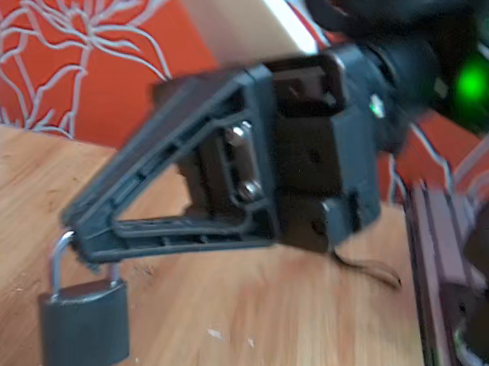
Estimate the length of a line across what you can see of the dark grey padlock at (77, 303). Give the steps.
Physical size ≈ 3.1 cm
Opposite edges: (39, 307), (127, 300)
Size in pixels = √((127 - 39)² + (307 - 300)²) = 88 px
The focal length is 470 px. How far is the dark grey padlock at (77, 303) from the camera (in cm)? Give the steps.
Depth = focal length × physical size / size in pixels = 470 × 3.1 / 88 = 16.6 cm
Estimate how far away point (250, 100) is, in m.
0.170
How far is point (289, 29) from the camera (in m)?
0.177
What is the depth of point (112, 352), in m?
0.170
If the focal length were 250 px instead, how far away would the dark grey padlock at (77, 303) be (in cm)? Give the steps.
Depth = focal length × physical size / size in pixels = 250 × 3.1 / 88 = 8.8 cm
